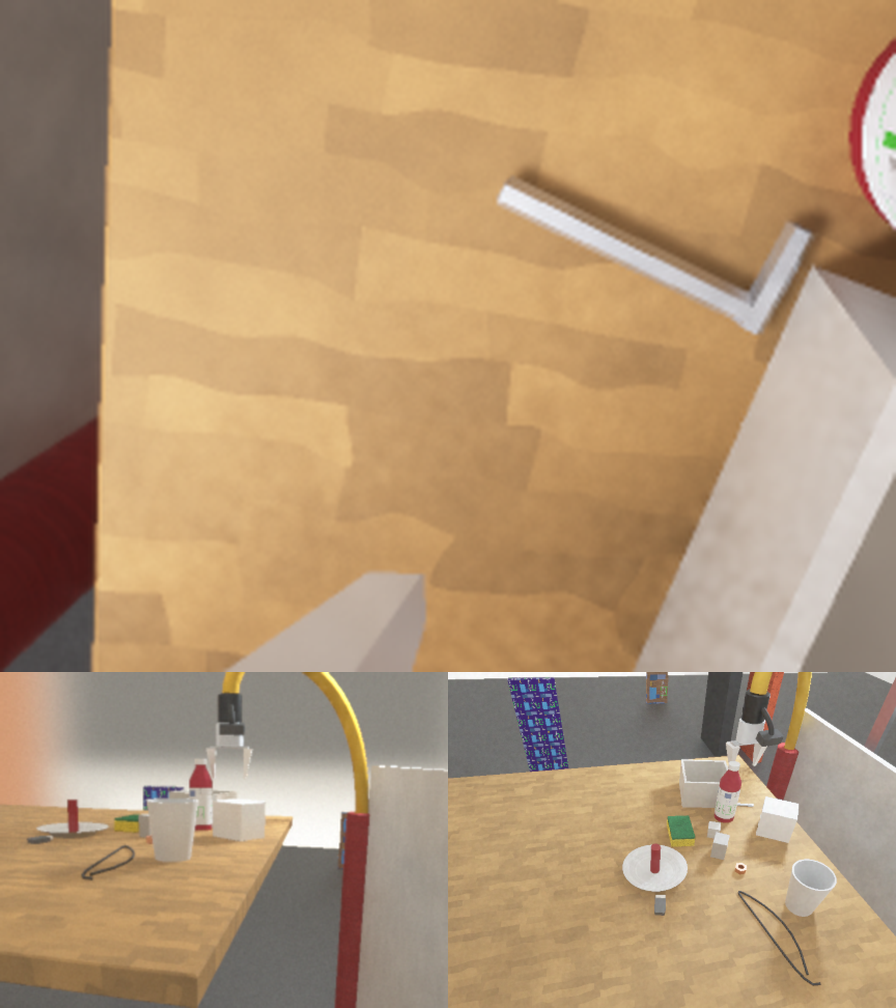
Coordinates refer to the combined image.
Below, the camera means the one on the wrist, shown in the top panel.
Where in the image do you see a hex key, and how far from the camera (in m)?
(661, 262), 0.222 m

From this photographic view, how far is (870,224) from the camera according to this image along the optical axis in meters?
0.215

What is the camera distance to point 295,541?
0.273 m

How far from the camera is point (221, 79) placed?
0.788 ft

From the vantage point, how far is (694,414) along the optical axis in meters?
0.239

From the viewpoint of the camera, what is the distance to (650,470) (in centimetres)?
24.6

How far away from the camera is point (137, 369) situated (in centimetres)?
26.8

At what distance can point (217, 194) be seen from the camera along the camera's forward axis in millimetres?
249

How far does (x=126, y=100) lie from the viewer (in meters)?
0.247

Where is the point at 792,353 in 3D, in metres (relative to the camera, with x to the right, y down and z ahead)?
(0.081, 0.005, 0.211)

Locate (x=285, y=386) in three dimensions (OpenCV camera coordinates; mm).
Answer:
(-39, 13, 261)
